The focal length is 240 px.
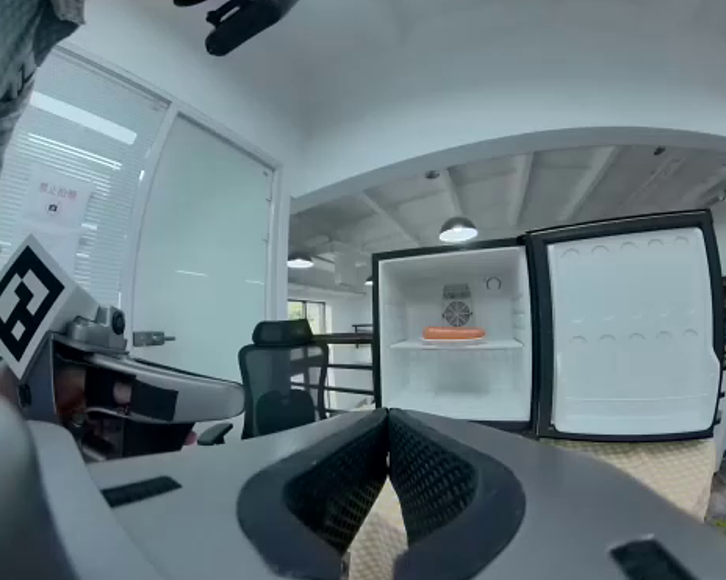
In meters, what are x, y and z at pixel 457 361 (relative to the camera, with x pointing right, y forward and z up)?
(0.308, 0.717, -0.238)

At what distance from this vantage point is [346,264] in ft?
14.357

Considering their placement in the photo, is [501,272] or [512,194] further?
[512,194]

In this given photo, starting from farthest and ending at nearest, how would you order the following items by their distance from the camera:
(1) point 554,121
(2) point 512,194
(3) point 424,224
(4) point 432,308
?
(3) point 424,224
(2) point 512,194
(1) point 554,121
(4) point 432,308

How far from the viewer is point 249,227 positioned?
5.532ft

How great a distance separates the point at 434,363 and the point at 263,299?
141.9cm

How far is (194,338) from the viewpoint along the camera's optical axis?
128.2 centimetres

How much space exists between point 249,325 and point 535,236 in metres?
1.728

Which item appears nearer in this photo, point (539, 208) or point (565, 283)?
point (565, 283)

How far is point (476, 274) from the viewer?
0.716m

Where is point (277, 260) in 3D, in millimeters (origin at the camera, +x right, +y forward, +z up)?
(-674, 1835, 235)

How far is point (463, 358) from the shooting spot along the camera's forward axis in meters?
0.709

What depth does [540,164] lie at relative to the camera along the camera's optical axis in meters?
2.551

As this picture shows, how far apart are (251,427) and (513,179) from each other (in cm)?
411.4

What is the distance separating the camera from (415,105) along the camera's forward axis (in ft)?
5.074

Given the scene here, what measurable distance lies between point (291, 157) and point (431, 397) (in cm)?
223.5

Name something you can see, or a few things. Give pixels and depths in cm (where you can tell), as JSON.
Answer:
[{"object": "food", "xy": [452, 335], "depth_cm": 59.1}, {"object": "fridge door", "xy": [634, 347]}]

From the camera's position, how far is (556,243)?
1.294 ft
